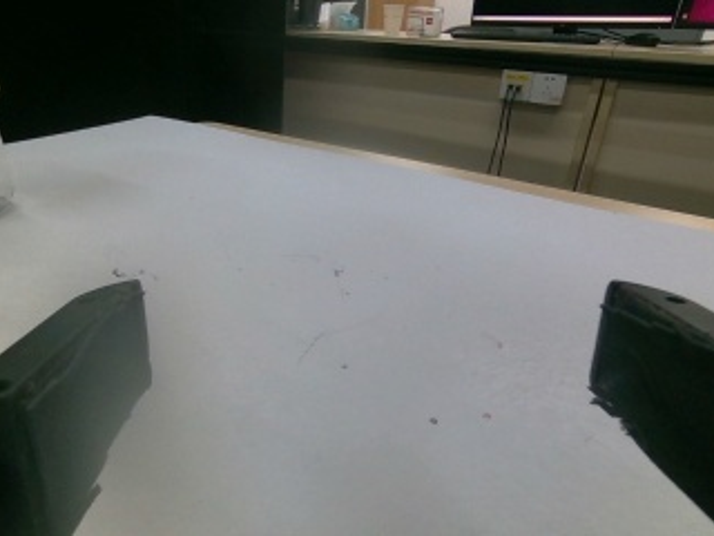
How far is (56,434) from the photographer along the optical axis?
0.203 feet

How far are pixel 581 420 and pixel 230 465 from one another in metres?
0.136

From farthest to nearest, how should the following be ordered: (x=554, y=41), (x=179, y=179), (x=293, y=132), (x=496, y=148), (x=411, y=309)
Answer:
(x=293, y=132) → (x=496, y=148) → (x=554, y=41) → (x=179, y=179) → (x=411, y=309)

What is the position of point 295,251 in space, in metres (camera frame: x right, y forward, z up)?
(-0.041, 0.316, 0.011)

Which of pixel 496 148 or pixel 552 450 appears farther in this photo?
pixel 496 148

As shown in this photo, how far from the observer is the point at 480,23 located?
1612mm

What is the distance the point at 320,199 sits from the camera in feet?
1.308

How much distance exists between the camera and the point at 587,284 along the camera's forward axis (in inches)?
11.54

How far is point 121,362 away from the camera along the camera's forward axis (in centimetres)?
8.1

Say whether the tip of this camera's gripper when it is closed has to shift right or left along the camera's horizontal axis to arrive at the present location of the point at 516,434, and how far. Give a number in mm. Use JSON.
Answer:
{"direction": "right", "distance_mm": 59}

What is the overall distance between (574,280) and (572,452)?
140 mm

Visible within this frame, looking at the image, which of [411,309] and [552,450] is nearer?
[552,450]

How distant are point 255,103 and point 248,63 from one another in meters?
0.111

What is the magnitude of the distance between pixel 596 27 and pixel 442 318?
1563mm

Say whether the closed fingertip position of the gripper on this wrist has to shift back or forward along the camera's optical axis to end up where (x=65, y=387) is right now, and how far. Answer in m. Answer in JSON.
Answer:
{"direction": "back", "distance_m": 0.048}

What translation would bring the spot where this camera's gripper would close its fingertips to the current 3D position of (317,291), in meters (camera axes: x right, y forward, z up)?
(-0.024, 0.160, -0.007)

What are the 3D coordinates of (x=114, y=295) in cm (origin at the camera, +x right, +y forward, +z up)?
(-4.4, 8.4, -0.5)

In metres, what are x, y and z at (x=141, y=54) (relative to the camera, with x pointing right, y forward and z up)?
(-0.458, 0.995, 0.452)

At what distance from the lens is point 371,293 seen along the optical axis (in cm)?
27.4

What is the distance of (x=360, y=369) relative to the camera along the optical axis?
0.709 feet

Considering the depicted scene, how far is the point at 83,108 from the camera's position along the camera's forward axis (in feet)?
2.932

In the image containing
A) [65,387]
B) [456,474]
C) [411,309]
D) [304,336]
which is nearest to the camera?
[65,387]

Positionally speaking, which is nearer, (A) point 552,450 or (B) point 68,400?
(B) point 68,400

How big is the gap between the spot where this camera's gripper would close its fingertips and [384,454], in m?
0.088

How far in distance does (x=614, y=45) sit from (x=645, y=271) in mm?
1185

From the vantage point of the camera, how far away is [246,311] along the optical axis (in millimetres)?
253

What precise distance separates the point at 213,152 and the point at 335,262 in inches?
10.99
